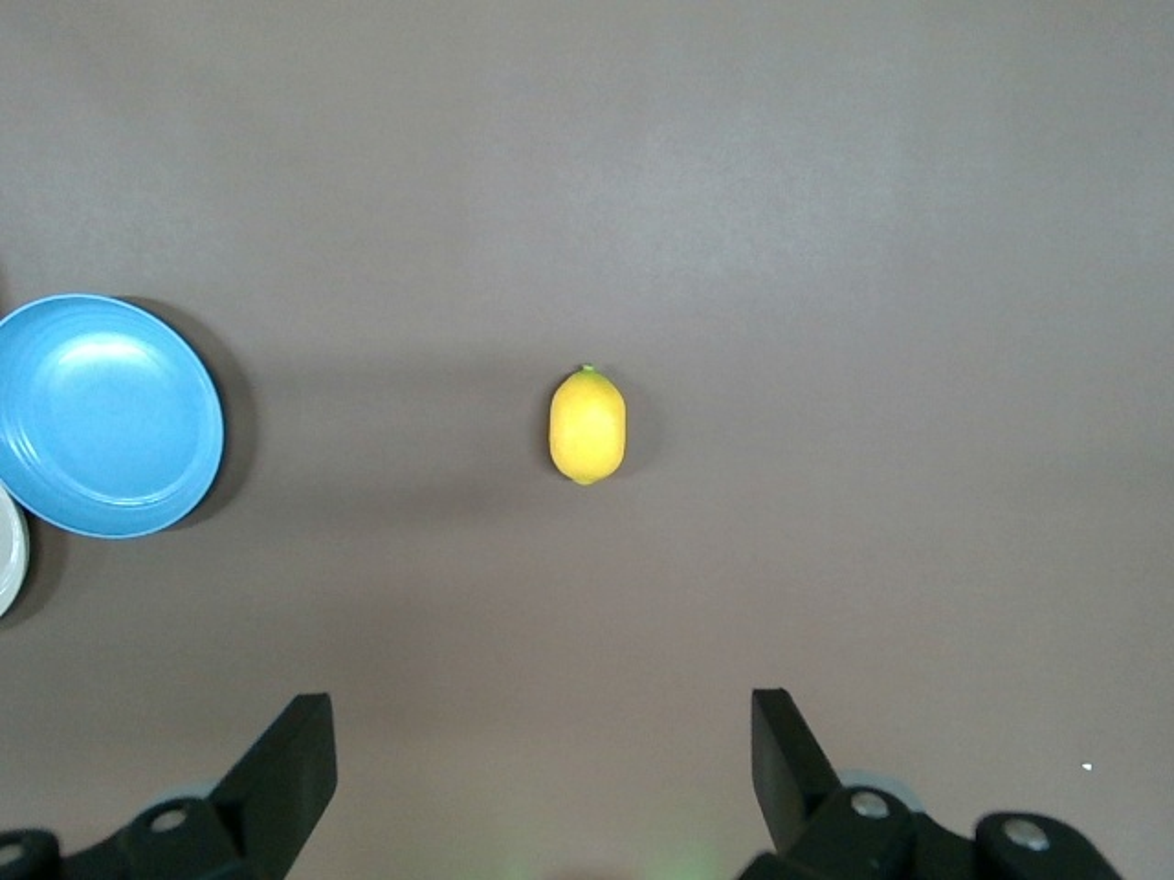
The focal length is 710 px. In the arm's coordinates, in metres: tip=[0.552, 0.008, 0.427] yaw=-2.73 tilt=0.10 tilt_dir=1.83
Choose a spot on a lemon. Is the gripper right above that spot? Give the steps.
Lemon: at (589, 413)
Going straight down, the gripper lands at: (579, 416)
Offset right in the image ≈ 0.007 m
Offset up in the image ≈ 0.002 m
Image right, in the arm's axes = (cos(yaw), sin(yaw)) = (cos(-2.73), sin(-2.73)) = (-0.916, -0.400)
Image up, in the arm's axes = (-sin(yaw), cos(yaw)) = (0.400, -0.916)
Move = offset right · image right + offset up · image up = 0.007 · (-0.916, -0.400) + 0.002 · (0.400, -0.916) = (-0.006, -0.005) m
Goal = tip + move = (0.552, 0.008) + (-0.006, -0.005) = (0.546, 0.003) m
Distance to move = √((-0.006)² + (-0.005)²) = 0.008 m
Lined up (within 0.02 m)? 0.008 < 0.02, so yes
